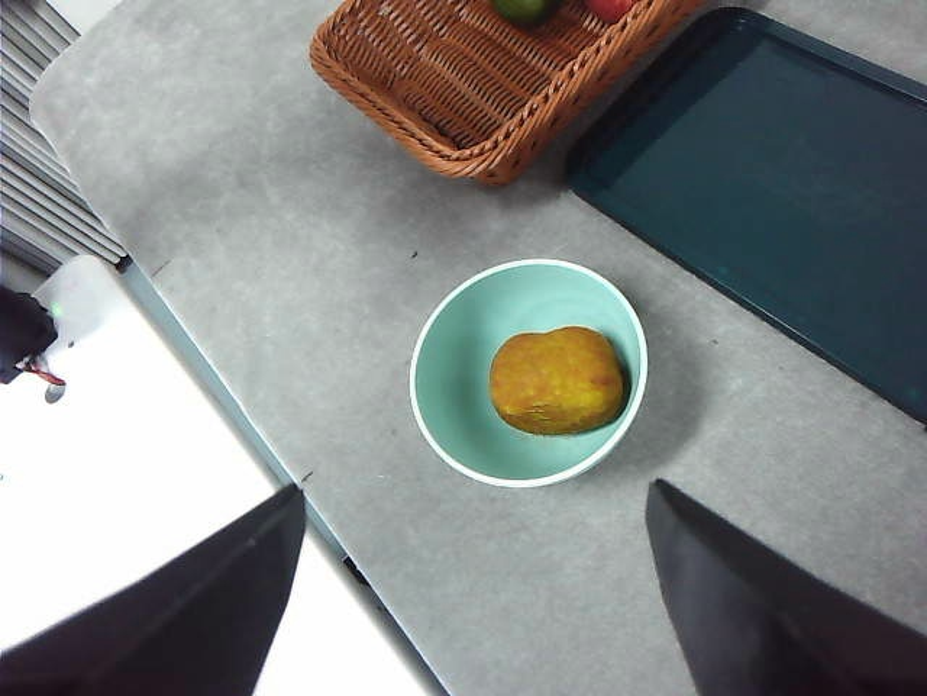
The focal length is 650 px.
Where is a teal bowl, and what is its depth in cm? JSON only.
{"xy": [513, 297], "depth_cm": 36.6}
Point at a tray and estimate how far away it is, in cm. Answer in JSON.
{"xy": [761, 155], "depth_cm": 38.3}
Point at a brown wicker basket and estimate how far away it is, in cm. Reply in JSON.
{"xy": [474, 90], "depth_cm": 46.3}
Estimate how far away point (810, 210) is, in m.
0.361
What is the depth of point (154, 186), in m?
0.542
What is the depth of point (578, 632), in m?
0.320
